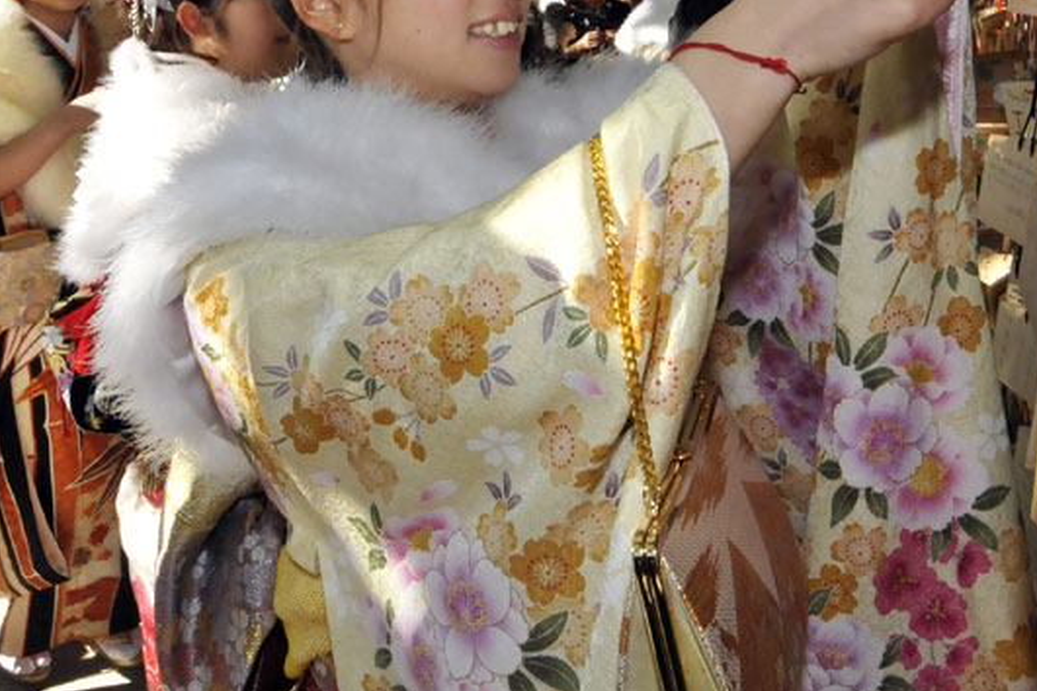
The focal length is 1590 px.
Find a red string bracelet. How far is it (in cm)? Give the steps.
Position in the image: (748, 57)
Edge pixels: (680, 43), (803, 81)
Apparent size = √((803 − 680)² + (81 − 43)²) = 129 px
Physical size ≈ 6.5 cm
Distance from the camera = focal length × physical size ÷ apparent size = 1590 × 6.5 ÷ 129 = 80.1 cm
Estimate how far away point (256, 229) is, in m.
0.897
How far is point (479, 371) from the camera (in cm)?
81.1
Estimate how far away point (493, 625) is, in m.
0.855
